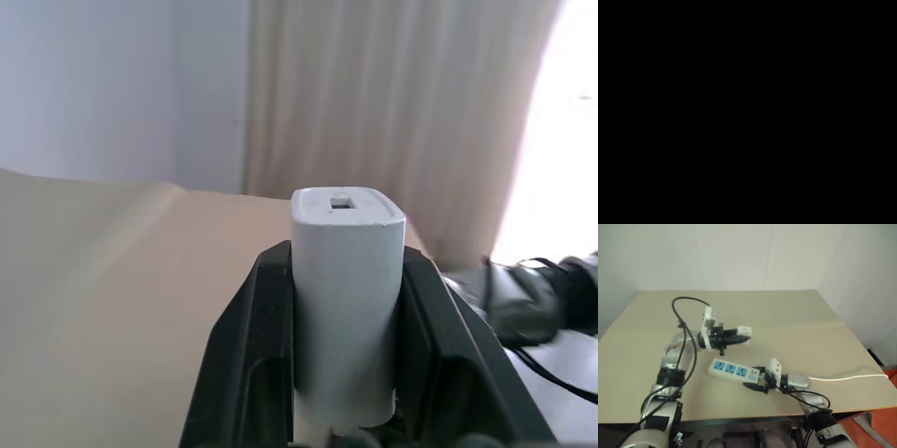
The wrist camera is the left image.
<question>For the point at (65, 64) and the white charger at (348, 297), how much farther from the camera is the first, in cm? No need to be exact. Just the number.</question>
<answer>81</answer>
<question>What's the camera depth reading for the point at (483, 335), in cm? No need to be exact. Just the number.</question>
<answer>6</answer>
<question>How much distance separates the camera from the point at (295, 258), in cm? No need to be exact. Just the number.</question>
<answer>7</answer>
<question>what's the real distance the point at (483, 335) to the white charger at (348, 297)
Report lengths in cm. No need to be exact. Just the number.</question>
<answer>2</answer>
<question>Does the point at (538, 261) appear closer to the camera than the point at (38, 29) in this picture? Write 1 for yes and 0 for no.</question>
<answer>1</answer>
<question>Report the depth value at the point at (456, 315). Report lengths in cm. No need to be exact. Just the number.</question>
<answer>6</answer>
<question>So how far is the point at (295, 258) from the point at (456, 315), in cm? No need to be exact. Just the number.</question>
<answer>3</answer>
